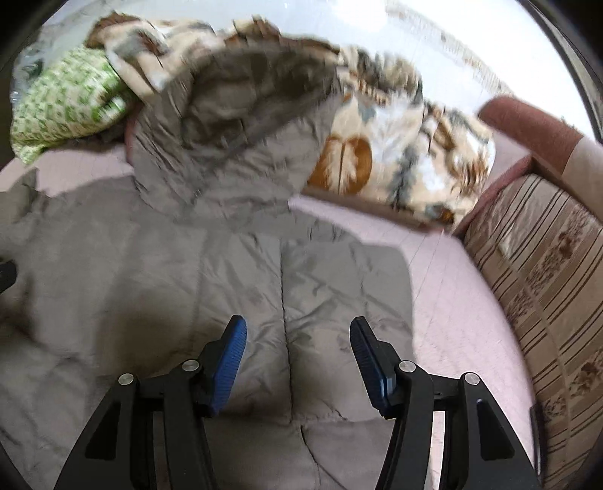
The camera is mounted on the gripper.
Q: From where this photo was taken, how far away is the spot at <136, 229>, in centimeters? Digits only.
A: 20.5
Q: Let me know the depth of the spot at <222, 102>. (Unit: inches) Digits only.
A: 9.7
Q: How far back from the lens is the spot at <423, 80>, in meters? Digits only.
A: 0.476
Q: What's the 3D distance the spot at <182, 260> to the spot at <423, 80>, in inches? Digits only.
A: 31.3
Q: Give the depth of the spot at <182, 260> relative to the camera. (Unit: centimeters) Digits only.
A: 18.7
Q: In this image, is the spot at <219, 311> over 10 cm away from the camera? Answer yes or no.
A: Yes
